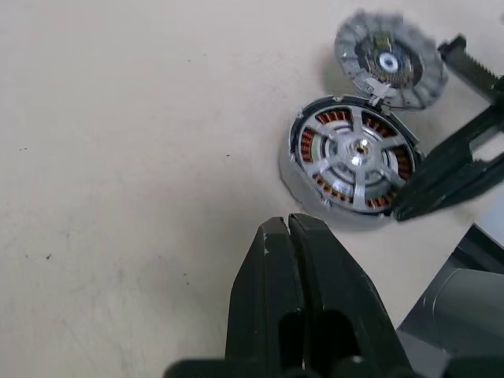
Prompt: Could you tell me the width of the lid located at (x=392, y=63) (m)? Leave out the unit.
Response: 0.08

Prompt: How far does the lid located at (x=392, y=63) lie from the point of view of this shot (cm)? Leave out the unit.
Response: 21

